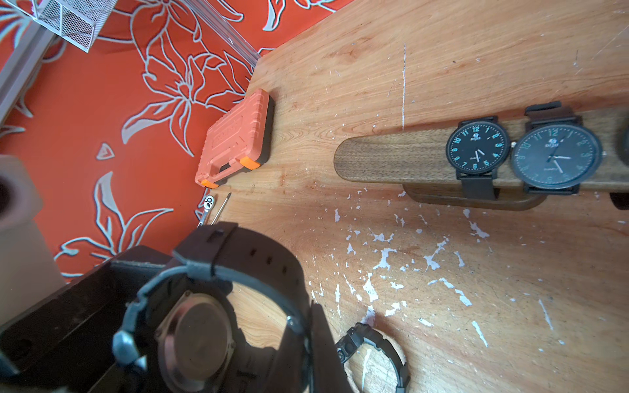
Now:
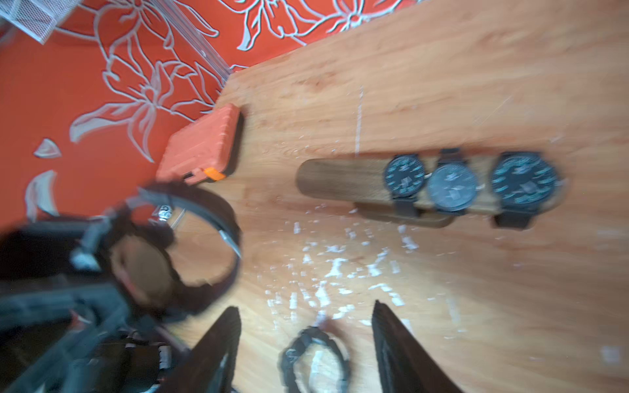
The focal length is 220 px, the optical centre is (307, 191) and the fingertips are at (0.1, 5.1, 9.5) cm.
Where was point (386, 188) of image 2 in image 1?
[450, 164]
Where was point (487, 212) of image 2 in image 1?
[614, 188]
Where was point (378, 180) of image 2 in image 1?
[438, 156]
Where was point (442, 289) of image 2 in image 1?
[529, 287]
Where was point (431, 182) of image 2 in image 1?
[520, 152]
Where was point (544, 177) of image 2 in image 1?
out of view
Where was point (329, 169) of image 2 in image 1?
[373, 147]
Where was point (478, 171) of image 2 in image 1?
[601, 129]
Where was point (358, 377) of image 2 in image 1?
[418, 384]
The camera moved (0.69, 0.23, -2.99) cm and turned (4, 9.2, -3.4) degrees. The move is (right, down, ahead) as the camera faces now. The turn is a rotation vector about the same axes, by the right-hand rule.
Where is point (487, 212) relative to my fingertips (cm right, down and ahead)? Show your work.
In image 1: (614, 188)
Lens distortion: small
Corrected for the turn = (614, 188) rotated by (-4, -9.2, 3.4) degrees = (529, 217)
Disparity in x = 529 - 487 = 42 px
Pixels from centre = 529 - 307 = 222 px
Depth = (focal length * move right - pixels from centre * move ahead) / disparity = (220 * 0.69 - 222 * (-2.99)) / 42 = (151.8 - (-663.78)) / 42 = 815.58 / 42 = 19.4 cm
Right of the camera: about 15.9 cm
Down from the camera: about 1.7 cm
From the fingertips = (right, down, depth) - fingertips = (15.9, 1.7, 19.4) - (0.1, 5.1, 9.5) = (15.8, -3.4, 9.9) cm
Between the fingers? no
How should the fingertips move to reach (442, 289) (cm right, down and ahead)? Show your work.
In image 1: (529, 287)
Lens distortion: small
Corrected for the turn = (529, 287) rotated by (-4, -9.2, 3.4) degrees = (467, 303)
Disparity in x = 467 - 442 = 25 px
Pixels from centre = 467 - 307 = 160 px
Depth = (focal length * move right - pixels from centre * move ahead) / disparity = (220 * 0.69 - 160 * (-2.99)) / 25 = (151.8 - (-478.4)) / 25 = 630.2 / 25 = 25.2 cm
Right of the camera: about 15.4 cm
Down from the camera: about 10.4 cm
From the fingertips = (right, down, depth) - fingertips = (15.4, 10.4, 25.2) - (0.1, 5.1, 9.5) = (15.3, 5.3, 15.7) cm
Between the fingers? no
